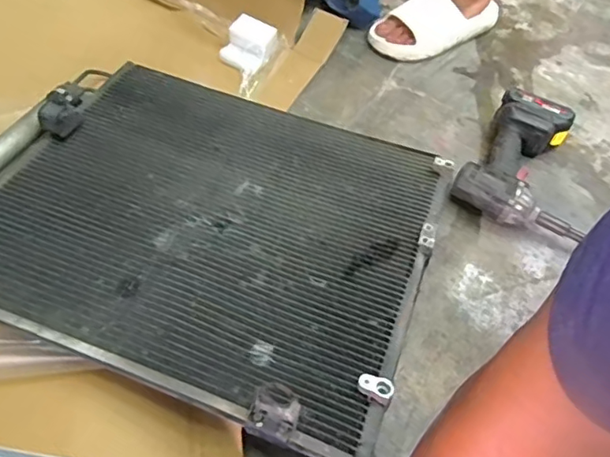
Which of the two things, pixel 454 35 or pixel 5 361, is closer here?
pixel 5 361

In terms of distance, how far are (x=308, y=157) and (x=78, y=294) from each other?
0.407 metres

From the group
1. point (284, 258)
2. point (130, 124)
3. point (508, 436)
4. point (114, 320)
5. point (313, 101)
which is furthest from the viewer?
point (313, 101)

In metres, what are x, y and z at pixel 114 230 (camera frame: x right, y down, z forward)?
(-0.264, 0.003, 0.750)

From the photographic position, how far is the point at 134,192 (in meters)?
0.803

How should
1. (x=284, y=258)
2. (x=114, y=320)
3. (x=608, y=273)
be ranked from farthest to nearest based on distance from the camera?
1. (x=284, y=258)
2. (x=114, y=320)
3. (x=608, y=273)

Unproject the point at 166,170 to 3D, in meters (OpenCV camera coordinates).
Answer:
(-0.213, -0.089, 0.838)

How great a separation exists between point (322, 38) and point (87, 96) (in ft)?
1.462

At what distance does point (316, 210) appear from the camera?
81.2 cm

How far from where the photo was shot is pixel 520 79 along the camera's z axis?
1.025m

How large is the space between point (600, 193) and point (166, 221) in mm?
675

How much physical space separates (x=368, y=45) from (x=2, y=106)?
2.242 feet

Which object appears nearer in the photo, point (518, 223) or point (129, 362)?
point (129, 362)

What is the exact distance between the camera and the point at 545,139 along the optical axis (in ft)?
2.863

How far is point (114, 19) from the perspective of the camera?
111.2cm

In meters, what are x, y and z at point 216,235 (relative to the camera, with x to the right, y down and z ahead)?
(-0.124, 0.010, 0.761)

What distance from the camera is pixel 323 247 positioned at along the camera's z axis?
2.513 feet

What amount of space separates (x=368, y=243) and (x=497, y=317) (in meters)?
0.203

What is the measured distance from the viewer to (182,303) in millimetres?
680

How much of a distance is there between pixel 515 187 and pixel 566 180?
0.143 metres

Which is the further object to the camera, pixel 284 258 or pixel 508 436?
pixel 284 258

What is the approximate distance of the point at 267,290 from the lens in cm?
70.9

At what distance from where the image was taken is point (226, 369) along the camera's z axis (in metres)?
0.626
